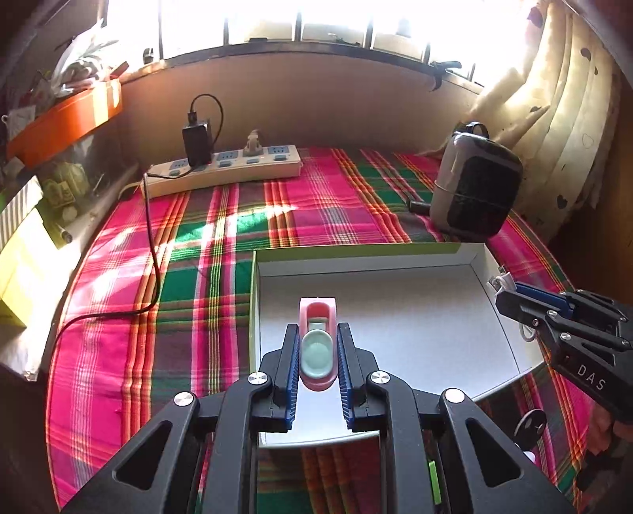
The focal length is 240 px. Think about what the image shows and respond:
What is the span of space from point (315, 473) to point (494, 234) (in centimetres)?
33.7

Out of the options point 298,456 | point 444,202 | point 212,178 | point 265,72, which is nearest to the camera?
point 298,456

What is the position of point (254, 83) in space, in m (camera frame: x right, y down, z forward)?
(-0.119, -0.357, 0.359)

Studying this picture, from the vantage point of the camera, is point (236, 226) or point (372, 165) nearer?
point (236, 226)

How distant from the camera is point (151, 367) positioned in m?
0.153

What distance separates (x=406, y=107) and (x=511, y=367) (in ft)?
1.688

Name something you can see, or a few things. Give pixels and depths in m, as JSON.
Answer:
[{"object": "box", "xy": [491, 261], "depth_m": 0.214}, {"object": "power strip", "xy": [237, 166], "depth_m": 0.317}, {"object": "table", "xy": [317, 198], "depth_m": 0.310}, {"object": "heater", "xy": [475, 190], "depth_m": 0.230}]

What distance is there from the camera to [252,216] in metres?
0.278

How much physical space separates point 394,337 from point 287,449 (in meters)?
0.120

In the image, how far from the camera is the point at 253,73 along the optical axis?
0.343 metres

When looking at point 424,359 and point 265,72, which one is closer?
point 424,359

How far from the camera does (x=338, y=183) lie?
346 mm

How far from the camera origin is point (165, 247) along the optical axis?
237 mm

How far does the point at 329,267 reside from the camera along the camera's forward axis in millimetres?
219

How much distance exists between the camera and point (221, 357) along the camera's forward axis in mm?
169

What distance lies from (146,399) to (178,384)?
0.033 meters

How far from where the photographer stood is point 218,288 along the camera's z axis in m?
0.208

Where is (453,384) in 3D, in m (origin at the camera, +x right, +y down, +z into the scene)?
(0.112, 0.094, 0.161)
